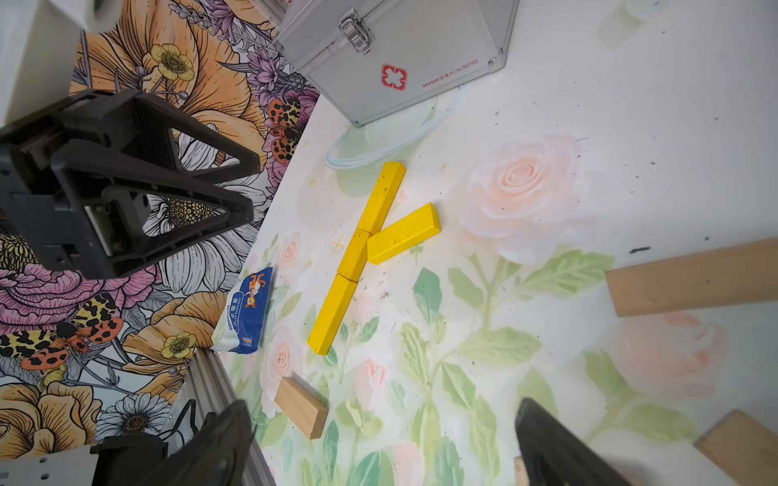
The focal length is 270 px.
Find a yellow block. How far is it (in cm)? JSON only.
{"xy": [417, 227], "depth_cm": 29.0}
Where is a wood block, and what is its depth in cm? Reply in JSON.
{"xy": [693, 282], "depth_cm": 14.8}
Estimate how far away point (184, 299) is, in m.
0.61
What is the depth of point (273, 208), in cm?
58.3
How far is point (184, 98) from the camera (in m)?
0.54
